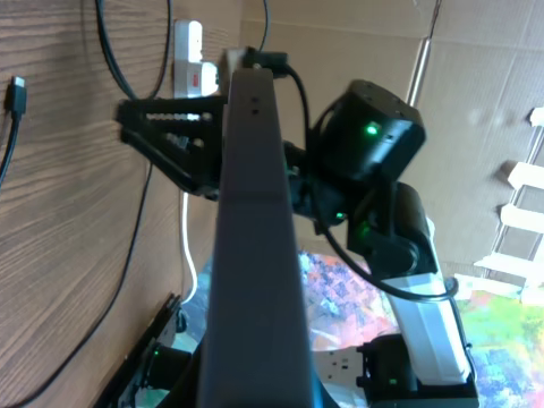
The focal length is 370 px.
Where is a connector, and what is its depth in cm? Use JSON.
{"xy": [14, 103], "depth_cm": 27.6}
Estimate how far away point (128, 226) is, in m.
0.50
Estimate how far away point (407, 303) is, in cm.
36.2
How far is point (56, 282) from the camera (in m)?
0.37
